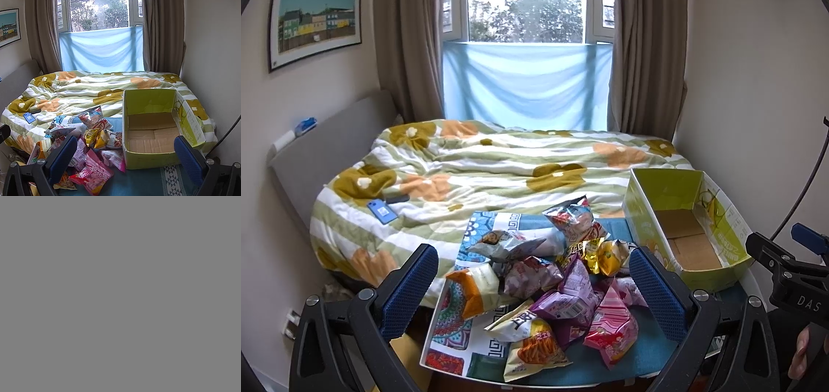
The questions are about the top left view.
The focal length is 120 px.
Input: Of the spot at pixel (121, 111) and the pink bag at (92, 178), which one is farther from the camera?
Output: The spot at pixel (121, 111)
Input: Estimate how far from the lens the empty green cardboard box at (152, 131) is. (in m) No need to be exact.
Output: 0.42 m
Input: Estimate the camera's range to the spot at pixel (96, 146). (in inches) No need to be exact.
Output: 13 in
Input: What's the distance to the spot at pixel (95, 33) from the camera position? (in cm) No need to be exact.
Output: 135 cm
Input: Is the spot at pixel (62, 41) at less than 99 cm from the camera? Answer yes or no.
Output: No
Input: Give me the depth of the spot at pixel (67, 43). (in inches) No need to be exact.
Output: 55 in
